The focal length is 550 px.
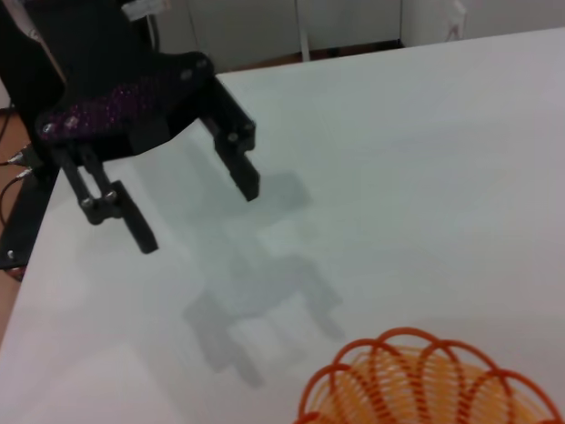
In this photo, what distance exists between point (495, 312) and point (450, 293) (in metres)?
0.03

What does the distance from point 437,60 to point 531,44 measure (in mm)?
112

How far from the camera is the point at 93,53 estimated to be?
27.4 centimetres

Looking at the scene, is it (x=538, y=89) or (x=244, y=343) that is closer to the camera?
(x=244, y=343)

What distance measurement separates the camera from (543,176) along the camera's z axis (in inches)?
18.11

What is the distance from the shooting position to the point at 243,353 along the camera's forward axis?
355 millimetres

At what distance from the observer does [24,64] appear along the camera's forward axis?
1247 mm

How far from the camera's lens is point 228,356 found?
355 mm

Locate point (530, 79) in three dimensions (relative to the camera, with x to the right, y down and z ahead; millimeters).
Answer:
(257, -137, 575)

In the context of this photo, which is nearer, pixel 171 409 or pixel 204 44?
pixel 171 409

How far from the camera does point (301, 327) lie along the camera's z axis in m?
0.37

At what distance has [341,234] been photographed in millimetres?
428

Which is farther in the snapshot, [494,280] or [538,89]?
[538,89]

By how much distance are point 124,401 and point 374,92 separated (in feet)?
1.29

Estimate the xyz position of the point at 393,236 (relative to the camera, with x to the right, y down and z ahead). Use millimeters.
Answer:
(85, 19, 423)

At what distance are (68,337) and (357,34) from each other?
172.3cm

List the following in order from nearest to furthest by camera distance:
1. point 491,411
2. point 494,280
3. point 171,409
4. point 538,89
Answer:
point 491,411 → point 171,409 → point 494,280 → point 538,89

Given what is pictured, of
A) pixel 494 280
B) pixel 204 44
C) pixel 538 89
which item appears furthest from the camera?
pixel 204 44

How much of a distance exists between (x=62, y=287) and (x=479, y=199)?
1.083 feet

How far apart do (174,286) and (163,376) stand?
0.07 metres

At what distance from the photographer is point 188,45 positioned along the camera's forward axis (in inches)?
72.32

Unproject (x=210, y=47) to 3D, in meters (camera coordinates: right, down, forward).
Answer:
(-0.239, -0.547, 1.848)

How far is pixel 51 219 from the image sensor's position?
18.47 inches
